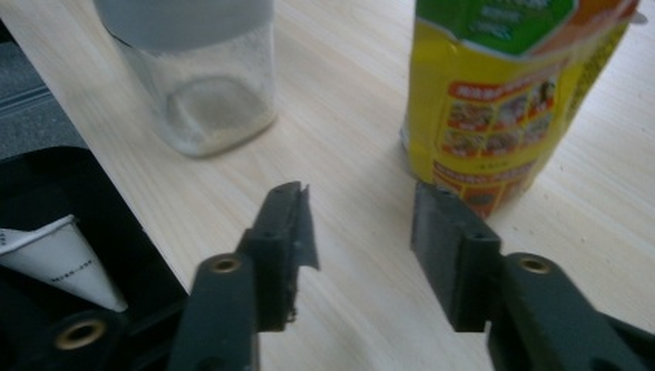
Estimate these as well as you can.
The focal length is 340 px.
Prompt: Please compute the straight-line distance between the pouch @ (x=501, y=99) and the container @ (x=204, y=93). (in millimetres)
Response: 134 millimetres

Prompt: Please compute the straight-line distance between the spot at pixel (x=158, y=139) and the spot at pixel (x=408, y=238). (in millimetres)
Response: 158 millimetres

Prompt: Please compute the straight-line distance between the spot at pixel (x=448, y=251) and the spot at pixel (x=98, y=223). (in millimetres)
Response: 289 millimetres

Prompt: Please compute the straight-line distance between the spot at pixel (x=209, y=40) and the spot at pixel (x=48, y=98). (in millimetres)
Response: 1316 millimetres

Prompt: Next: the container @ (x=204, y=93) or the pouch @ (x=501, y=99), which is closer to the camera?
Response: the pouch

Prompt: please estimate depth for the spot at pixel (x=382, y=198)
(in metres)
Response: 0.190 metres

